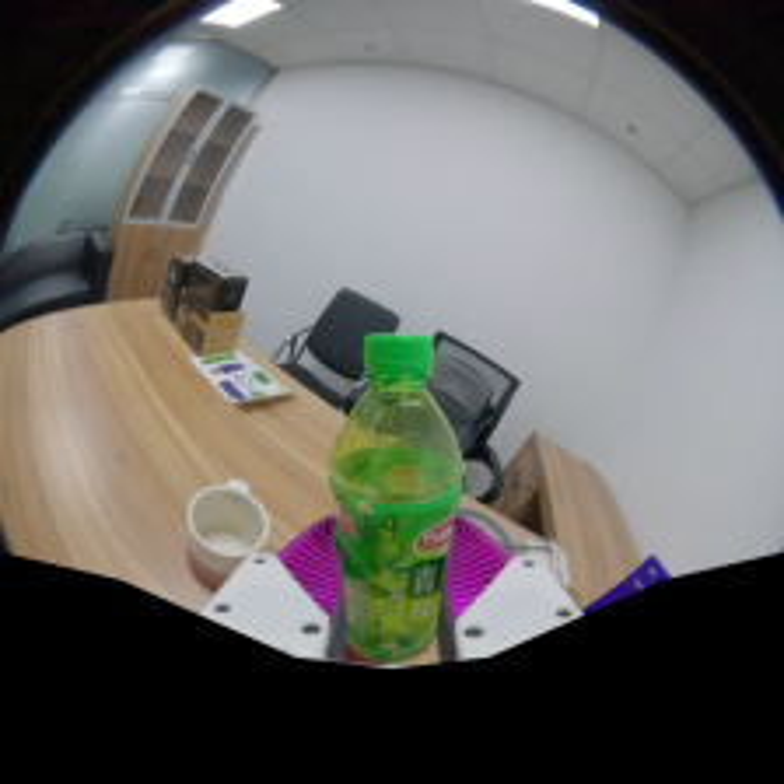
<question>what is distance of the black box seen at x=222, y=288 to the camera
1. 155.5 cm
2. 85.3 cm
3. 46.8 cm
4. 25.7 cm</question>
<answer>3</answer>
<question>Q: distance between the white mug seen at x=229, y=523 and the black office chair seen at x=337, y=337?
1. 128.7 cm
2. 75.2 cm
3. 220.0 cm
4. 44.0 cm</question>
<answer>1</answer>
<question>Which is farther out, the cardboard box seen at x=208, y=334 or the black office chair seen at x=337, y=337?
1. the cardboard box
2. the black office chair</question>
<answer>2</answer>
